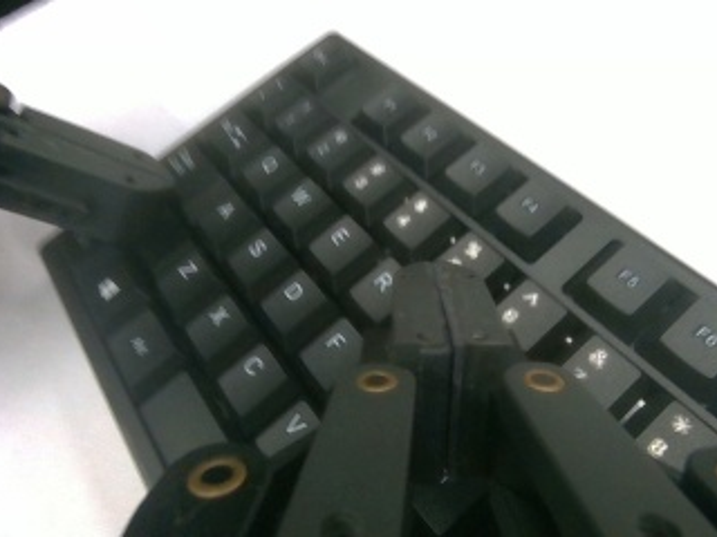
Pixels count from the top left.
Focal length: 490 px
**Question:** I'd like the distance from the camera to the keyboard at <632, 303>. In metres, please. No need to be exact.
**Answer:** 0.10 m

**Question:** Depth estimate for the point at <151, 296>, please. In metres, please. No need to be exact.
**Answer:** 0.14 m

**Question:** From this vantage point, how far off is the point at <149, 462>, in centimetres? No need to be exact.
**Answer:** 12 cm

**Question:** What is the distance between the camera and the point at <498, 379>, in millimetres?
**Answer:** 71 mm

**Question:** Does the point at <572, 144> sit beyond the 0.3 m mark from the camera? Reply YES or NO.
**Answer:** NO

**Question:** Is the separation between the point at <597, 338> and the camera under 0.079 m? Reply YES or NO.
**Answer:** NO

